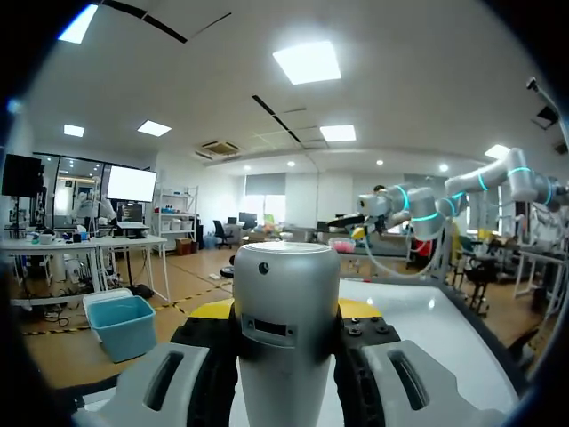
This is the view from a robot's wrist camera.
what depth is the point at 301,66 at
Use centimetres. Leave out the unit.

146.6

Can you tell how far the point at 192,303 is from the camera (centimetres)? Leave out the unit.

178.8

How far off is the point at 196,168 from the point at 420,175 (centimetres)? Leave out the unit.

644.9

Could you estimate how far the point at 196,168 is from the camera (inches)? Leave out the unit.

190.2

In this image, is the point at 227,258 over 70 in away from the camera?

Yes.

